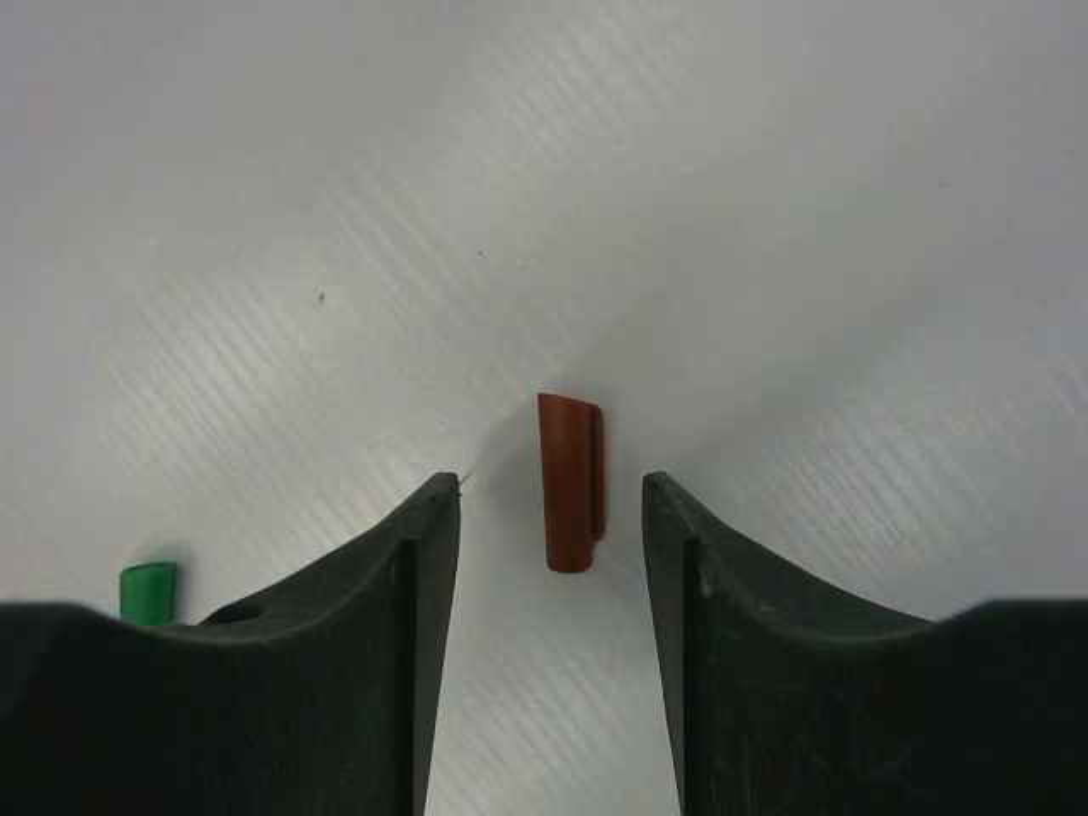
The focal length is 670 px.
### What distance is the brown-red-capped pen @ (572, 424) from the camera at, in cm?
Approx. 14.8 centimeters

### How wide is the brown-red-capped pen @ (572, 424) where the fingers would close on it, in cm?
Approx. 1.4 centimeters

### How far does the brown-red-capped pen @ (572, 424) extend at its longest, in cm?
Approx. 4.0 centimeters

